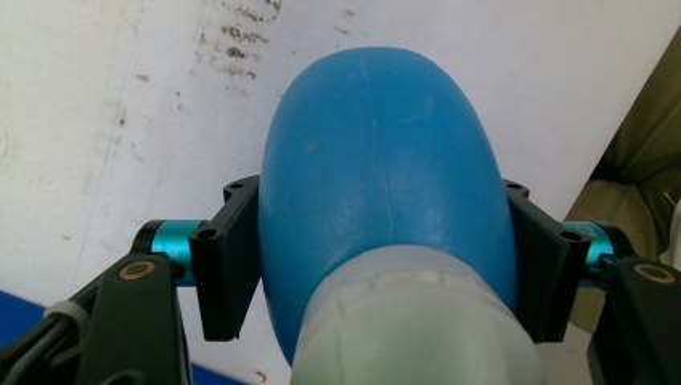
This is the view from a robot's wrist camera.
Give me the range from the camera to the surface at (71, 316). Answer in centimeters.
Its depth is about 6.2 cm.
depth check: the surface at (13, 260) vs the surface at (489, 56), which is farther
The surface at (13, 260), it's more distant.
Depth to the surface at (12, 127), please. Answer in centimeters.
Somewhere near 22.3 cm.
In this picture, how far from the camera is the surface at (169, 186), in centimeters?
I'd estimate 23.1 cm.
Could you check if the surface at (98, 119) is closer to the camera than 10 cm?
no
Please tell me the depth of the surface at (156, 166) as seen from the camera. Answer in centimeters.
I'd say 22.8 cm.
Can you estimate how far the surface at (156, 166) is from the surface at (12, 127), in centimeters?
Roughly 9.4 cm.
